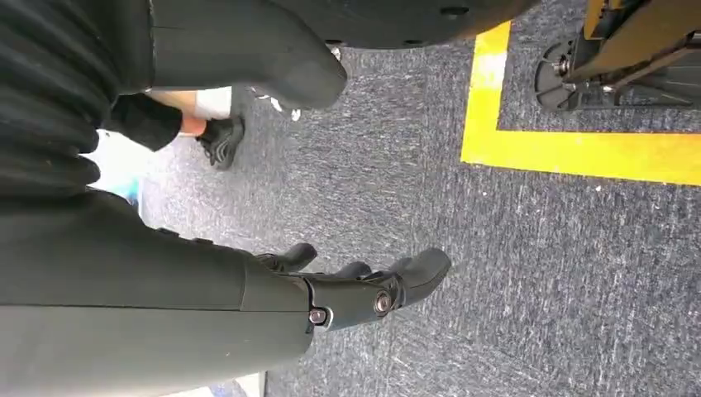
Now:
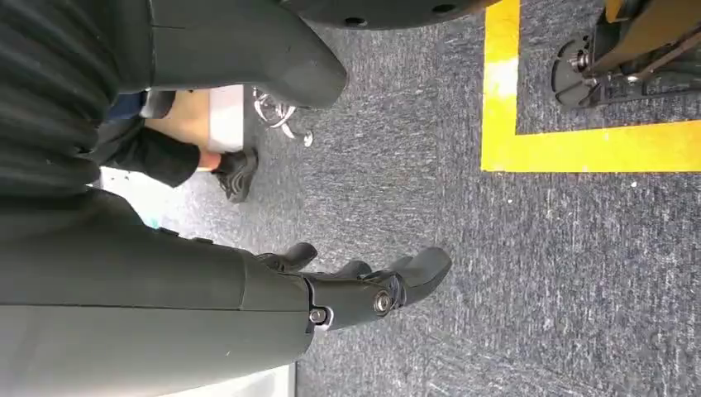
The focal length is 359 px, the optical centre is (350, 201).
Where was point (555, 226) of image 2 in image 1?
[524, 221]
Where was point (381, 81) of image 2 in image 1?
[372, 62]
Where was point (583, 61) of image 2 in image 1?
[564, 66]
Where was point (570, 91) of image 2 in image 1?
[551, 93]
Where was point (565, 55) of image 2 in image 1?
[550, 56]
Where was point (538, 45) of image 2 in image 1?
[526, 43]
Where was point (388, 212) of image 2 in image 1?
[369, 193]
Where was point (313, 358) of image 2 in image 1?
hidden
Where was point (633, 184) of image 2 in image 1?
[597, 188]
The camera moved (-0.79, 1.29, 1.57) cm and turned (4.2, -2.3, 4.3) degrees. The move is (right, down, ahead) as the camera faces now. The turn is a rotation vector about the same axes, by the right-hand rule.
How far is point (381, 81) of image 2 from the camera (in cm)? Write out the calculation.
Match in image 1: (372, 62)
Lens distortion: small
With the camera's turn undone = (372, 62) rotated by (-4.2, 2.3, -4.3) degrees = (376, 89)
Disparity in y = 89 − 81 = 8 px, too small to triangulate
Estimated depth ≈ 77.3 cm
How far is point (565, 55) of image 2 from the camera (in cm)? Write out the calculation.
Match in image 1: (550, 56)
Lens distortion: small
With the camera's turn undone = (550, 56) rotated by (-4.2, 2.3, -4.3) degrees = (553, 68)
Disparity in y = 68 − 55 = 13 px
Pixels from centre = 68 − 201 = -133 px
Depth = (focal length × move down − pixels from centre × move ahead) ÷ disparity = (359 × 1.29 − (-133) × 1.57) ÷ 13 = (463.11 − (-208.81)) ÷ 13 = 671.92 ÷ 13 = 51.7 cm
